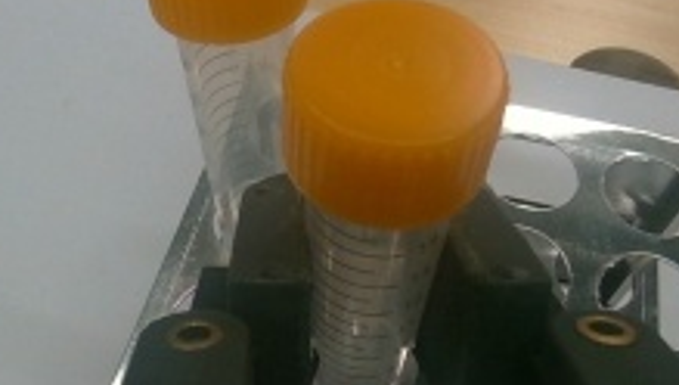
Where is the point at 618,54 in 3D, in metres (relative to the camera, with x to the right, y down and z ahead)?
(0.118, -0.058, 0.294)

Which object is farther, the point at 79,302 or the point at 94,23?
the point at 94,23

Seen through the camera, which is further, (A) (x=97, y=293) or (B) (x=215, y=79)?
(A) (x=97, y=293)

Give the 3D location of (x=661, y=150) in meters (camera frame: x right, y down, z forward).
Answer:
(0.065, -0.008, 0.139)

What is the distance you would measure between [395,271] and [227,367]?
0.022 m

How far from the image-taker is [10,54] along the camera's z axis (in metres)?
0.251

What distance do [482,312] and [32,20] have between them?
0.244 metres

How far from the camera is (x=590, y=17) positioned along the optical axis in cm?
30.8

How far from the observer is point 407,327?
0.089m

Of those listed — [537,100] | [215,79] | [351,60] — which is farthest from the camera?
[537,100]

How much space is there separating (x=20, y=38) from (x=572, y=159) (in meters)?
0.213

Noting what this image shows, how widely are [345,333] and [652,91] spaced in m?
0.210

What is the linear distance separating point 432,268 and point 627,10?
10.70 inches

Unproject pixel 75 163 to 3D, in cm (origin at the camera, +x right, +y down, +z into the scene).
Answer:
(-8.8, -1.0, 22.2)

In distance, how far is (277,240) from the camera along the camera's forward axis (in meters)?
0.082

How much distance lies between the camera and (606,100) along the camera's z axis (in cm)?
25.0

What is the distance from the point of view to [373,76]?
2.28 inches

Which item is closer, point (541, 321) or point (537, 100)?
point (541, 321)

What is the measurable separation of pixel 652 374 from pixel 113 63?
0.741ft

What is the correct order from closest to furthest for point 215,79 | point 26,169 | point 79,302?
point 215,79 < point 79,302 < point 26,169

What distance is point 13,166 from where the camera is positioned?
220mm

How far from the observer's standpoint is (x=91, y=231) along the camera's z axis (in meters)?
0.207

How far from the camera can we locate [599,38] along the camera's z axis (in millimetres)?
300
